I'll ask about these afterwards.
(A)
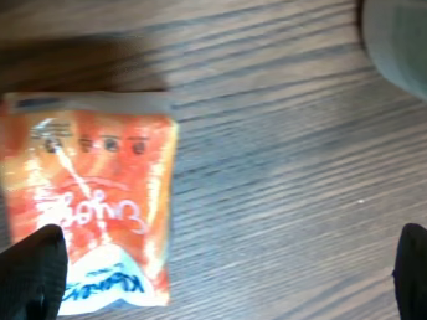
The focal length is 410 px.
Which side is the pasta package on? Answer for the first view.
left
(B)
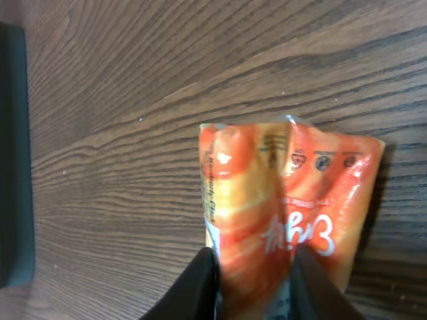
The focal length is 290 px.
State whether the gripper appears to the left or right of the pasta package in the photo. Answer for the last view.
left
